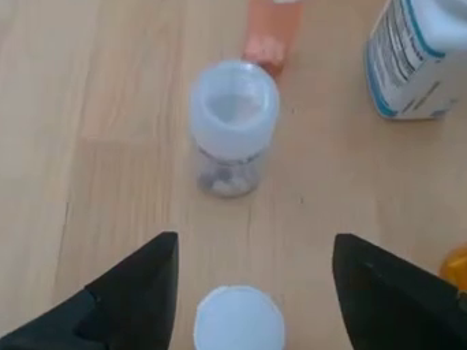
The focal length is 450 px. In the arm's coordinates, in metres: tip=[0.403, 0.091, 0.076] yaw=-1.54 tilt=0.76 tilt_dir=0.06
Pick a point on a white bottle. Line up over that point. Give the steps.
White bottle: at (447, 28)
Where the gripper would land: (252, 280)
Offset right in the image ≈ 0.073 m
Offset up in the image ≈ 0.091 m
Image right, in the arm's axes = (cos(yaw), sin(yaw)) = (cos(-1.54), sin(-1.54)) = (0.031, -1.000)
Image up, in the arm's axes = (-sin(yaw), cos(yaw)) = (1.000, 0.031)
Move = offset right · image right + offset up · image up = 0.073 · (0.031, -1.000) + 0.091 · (1.000, 0.031) = (0.093, -0.070) m
Goal = tip + move = (0.403, 0.091) + (0.093, -0.070) = (0.496, 0.021) m
Distance to move = √(0.093² + (-0.070)²) = 0.116 m
Lined up before the move (within 0.02 m)? 0.116 ≥ 0.02, so no
